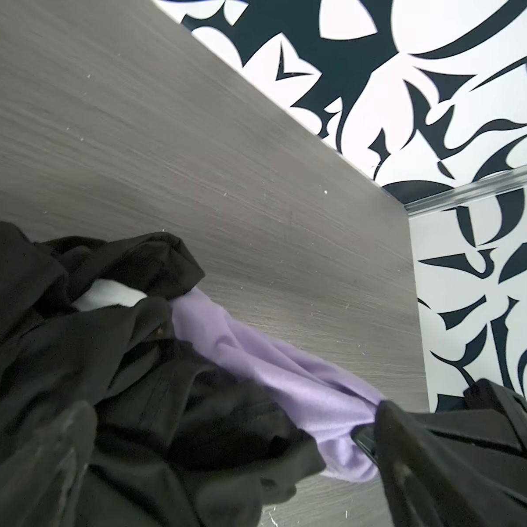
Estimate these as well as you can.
**Question:** How big is the sideways gap from the hand to the cloth @ 329,401, and which way?
**Answer:** 0.06 m to the right

**Question:** What's the approach distance from the fingertips to the cloth @ 329,401?
**Answer:** 0.05 m

